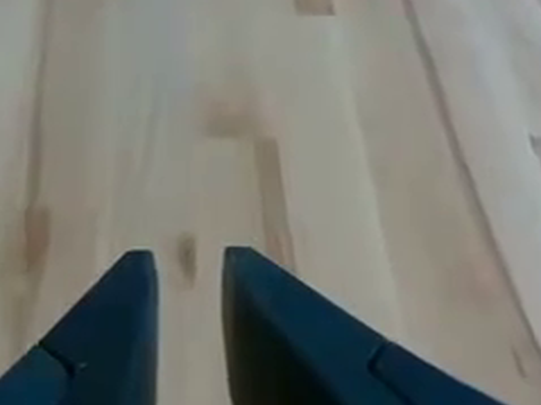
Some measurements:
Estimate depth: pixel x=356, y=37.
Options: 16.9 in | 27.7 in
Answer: 16.9 in
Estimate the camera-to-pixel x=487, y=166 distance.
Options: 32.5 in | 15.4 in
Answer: 15.4 in
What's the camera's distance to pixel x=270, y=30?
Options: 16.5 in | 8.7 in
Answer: 16.5 in
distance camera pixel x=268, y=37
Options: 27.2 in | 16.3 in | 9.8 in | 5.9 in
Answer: 16.3 in
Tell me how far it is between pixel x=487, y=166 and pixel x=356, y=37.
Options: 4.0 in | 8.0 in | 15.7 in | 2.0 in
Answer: 4.0 in
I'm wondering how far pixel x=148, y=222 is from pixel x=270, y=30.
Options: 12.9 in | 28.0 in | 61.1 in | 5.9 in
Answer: 5.9 in
